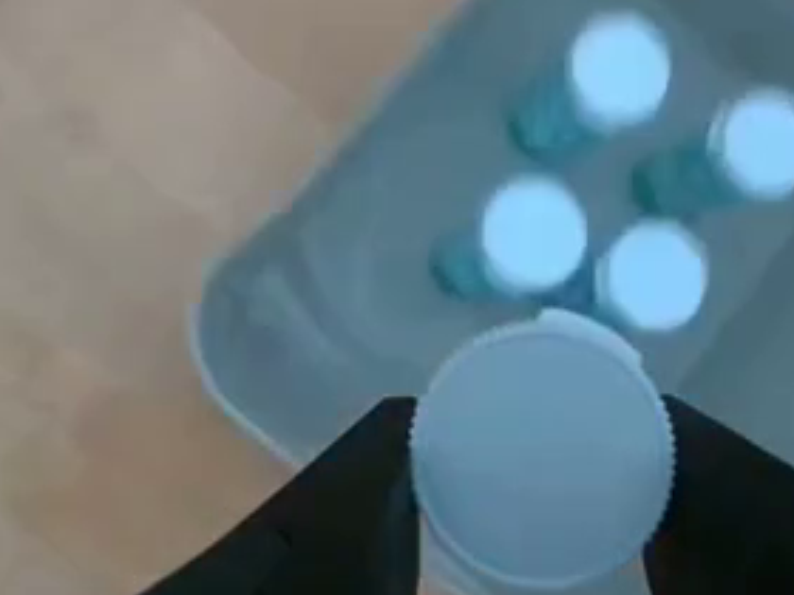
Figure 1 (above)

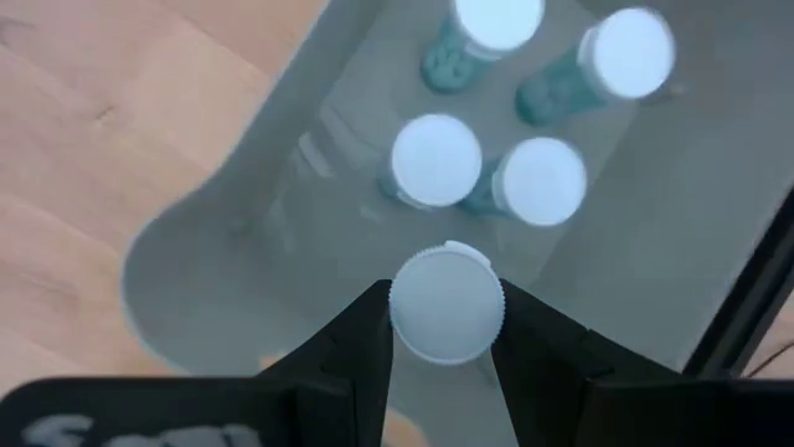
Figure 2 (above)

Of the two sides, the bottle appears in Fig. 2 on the right.
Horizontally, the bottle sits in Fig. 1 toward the right.
